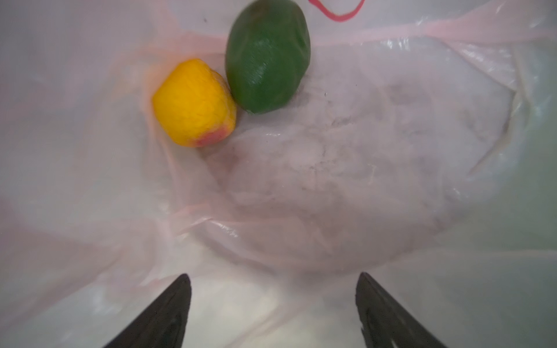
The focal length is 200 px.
1. Where the dark green fruit at [267, 54] currently is, that's where the yellow fruit at [194, 102] should go; what's the move in the camera's left/right, up/down and forward/back directions? A rough figure will do.
Right: 5 cm, up: 3 cm, forward: 0 cm.
2. Is the width of the yellow fruit at [194, 102] greater than 10 cm? Reply YES or NO.
NO.
